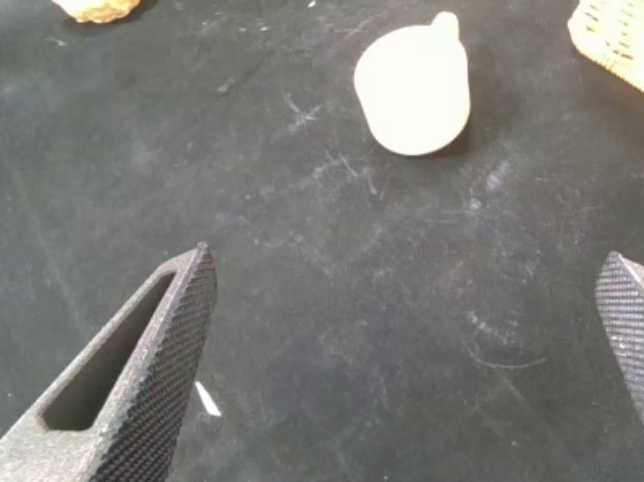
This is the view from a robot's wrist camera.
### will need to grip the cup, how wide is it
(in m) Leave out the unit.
0.054

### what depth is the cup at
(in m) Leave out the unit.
0.251

